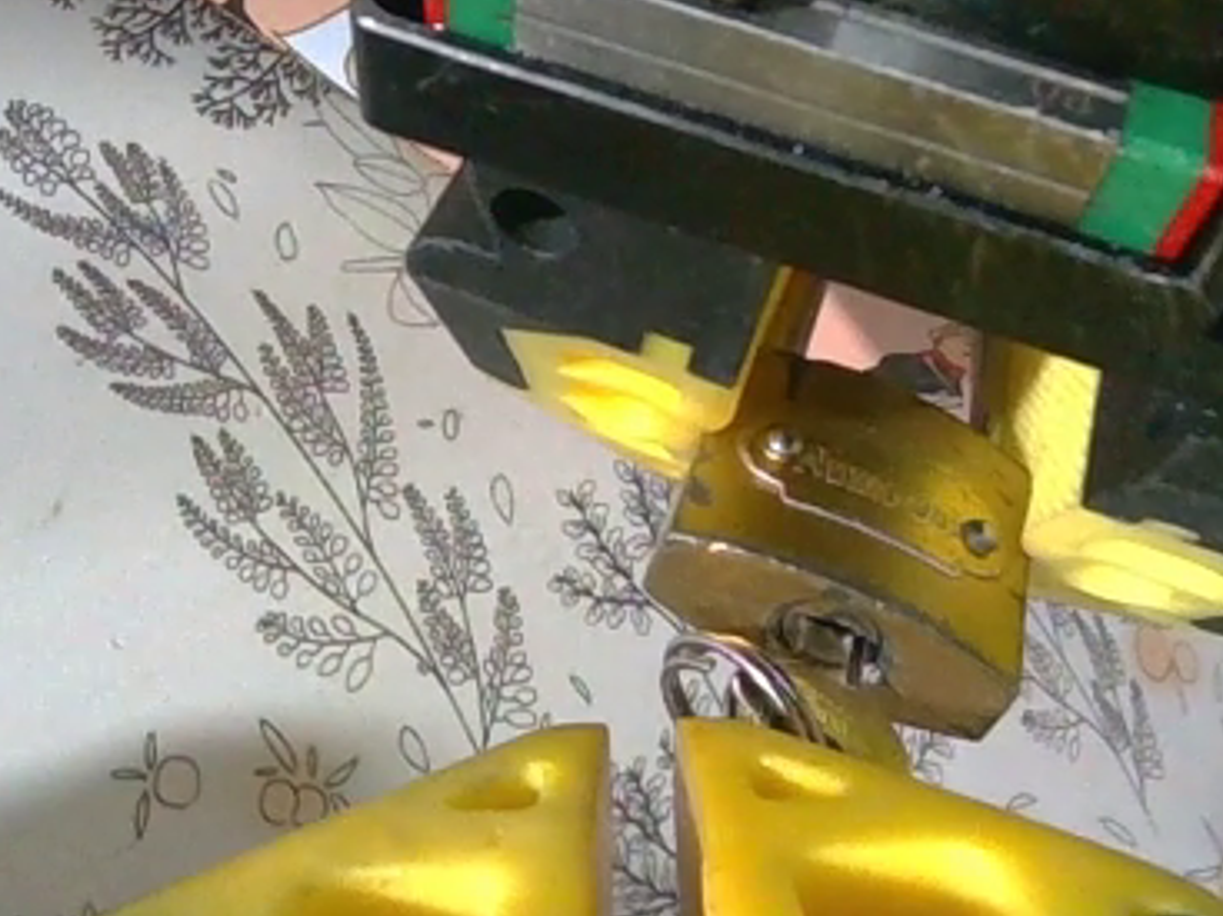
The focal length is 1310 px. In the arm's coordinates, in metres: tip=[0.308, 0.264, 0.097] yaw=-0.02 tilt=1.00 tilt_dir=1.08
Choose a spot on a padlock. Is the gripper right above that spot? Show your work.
Padlock: pixel (858, 507)
Going straight down, the gripper lands at: (245, 820)
Gap right in the image ≈ 0.014 m
Gap up in the image ≈ 0.019 m
Image right, in the arm's axes = (cos(yaw), sin(yaw)) = (cos(-0.02), sin(-0.02)) = (1.000, -0.020)
Image up, in the arm's axes = (-sin(yaw), cos(yaw)) = (0.020, 1.000)
Move = gap right × image right + gap up × image up = 0.014 × (1.000, -0.020) + 0.019 × (0.020, 1.000) = (0.014, 0.019) m
Goal = tip + move = (0.308, 0.264) + (0.014, 0.019) = (0.322, 0.283) m
Length of the move = √(0.014² + 0.019²) = 0.024 m
Lined up (within 0.02 m)? 0.024 ≥ 0.02, so no
